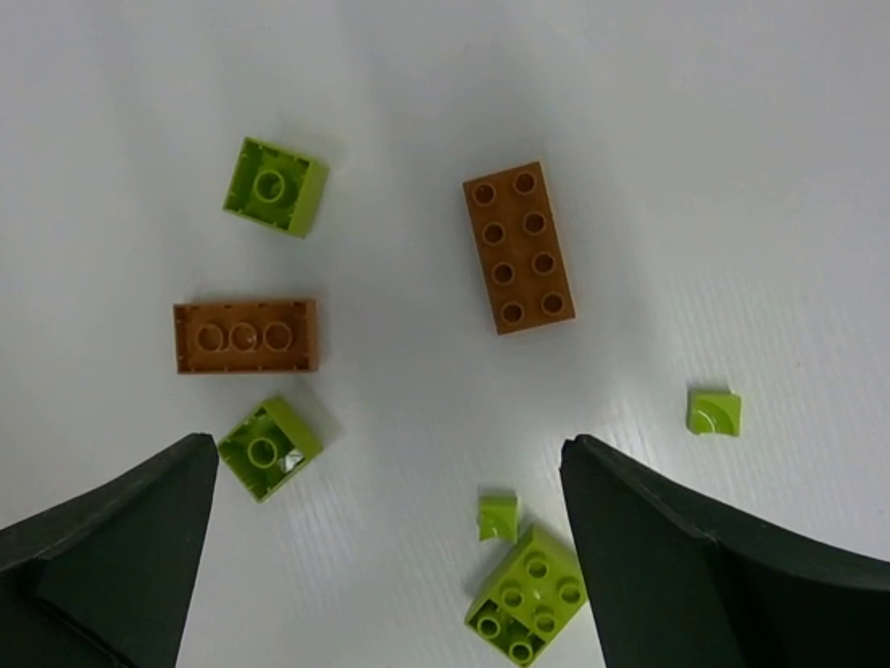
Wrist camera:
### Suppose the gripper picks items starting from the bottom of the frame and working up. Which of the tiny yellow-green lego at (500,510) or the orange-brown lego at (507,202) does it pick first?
The tiny yellow-green lego.

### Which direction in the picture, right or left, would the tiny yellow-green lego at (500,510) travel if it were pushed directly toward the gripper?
Left.

